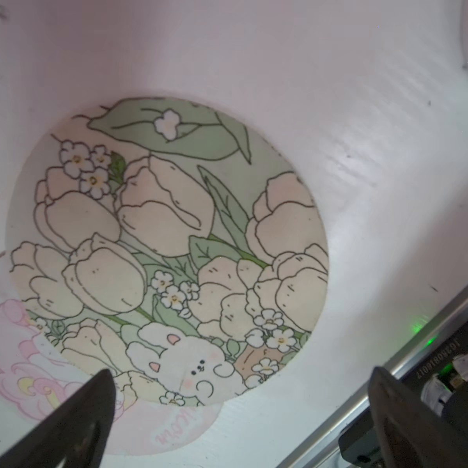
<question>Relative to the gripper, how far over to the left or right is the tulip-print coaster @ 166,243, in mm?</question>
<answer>left 45mm</answer>
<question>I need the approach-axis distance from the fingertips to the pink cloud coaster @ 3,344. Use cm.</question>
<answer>6.5cm</answer>
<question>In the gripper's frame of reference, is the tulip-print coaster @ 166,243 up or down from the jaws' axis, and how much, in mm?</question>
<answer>up 20mm</answer>
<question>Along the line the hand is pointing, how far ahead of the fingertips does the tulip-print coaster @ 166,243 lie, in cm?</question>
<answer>6.2cm</answer>
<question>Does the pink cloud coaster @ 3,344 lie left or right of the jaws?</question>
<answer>left</answer>
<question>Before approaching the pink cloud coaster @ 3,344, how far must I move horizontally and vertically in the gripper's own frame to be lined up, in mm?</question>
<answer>left 169mm; down 56mm</answer>
